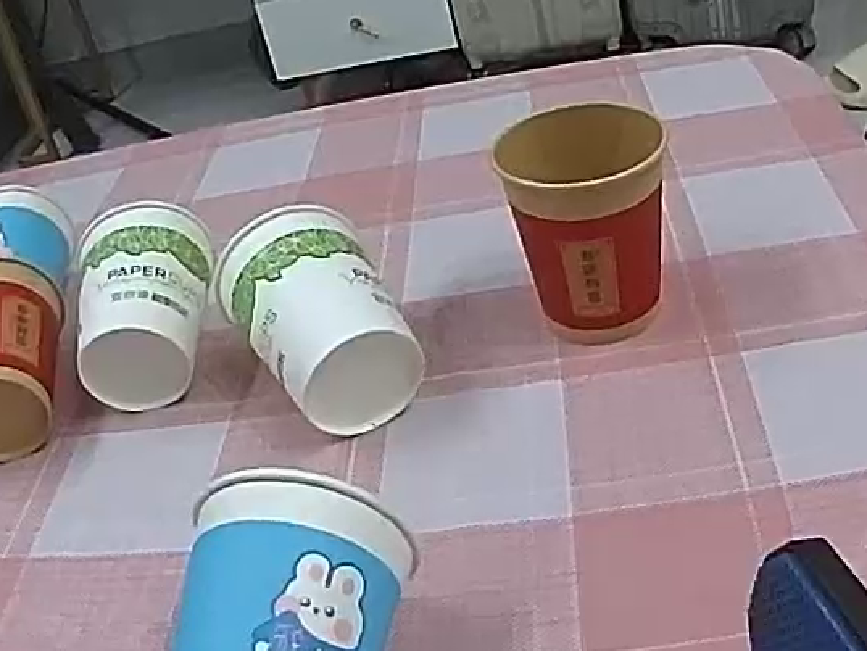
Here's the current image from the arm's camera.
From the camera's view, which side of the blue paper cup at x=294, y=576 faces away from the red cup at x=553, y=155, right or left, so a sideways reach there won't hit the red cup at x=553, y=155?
left
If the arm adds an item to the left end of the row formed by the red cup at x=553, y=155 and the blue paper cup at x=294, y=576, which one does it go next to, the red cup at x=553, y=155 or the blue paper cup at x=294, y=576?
the blue paper cup
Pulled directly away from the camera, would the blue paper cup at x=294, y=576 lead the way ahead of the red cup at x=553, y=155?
no
